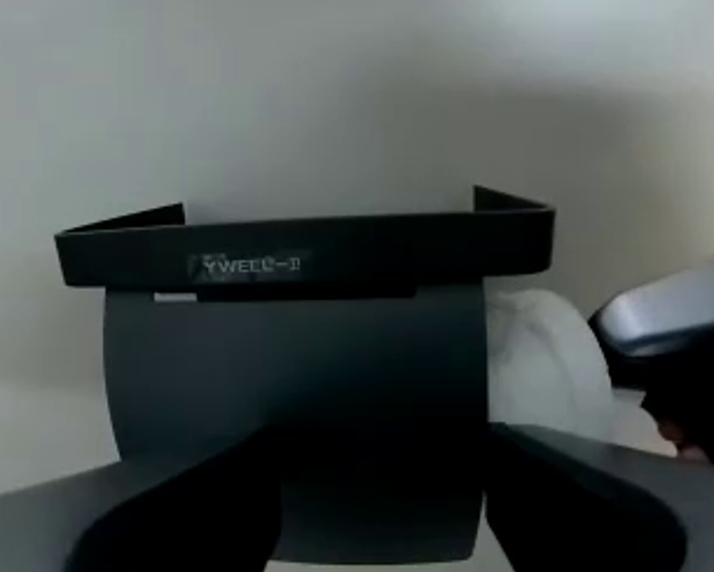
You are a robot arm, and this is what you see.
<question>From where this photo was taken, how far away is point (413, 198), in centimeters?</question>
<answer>19.4 centimeters</answer>
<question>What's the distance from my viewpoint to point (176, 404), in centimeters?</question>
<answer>9.9 centimeters</answer>
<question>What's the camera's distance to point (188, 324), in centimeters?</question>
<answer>10.0 centimeters</answer>
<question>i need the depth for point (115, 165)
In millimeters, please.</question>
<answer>199 millimeters</answer>
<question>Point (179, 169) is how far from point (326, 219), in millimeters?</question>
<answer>151 millimeters</answer>
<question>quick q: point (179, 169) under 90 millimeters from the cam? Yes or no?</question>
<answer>No</answer>
